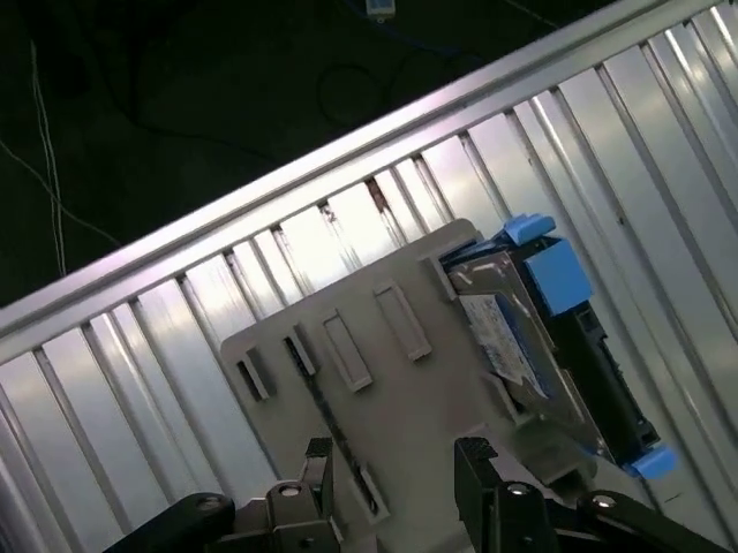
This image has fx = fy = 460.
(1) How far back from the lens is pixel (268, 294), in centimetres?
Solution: 34 cm
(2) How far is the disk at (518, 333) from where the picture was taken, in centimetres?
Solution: 22 cm
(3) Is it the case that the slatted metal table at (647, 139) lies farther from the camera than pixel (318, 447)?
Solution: yes
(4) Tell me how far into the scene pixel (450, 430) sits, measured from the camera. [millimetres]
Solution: 331 mm
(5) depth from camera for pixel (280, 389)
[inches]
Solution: 13 in
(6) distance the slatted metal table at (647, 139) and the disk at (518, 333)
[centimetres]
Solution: 23 cm
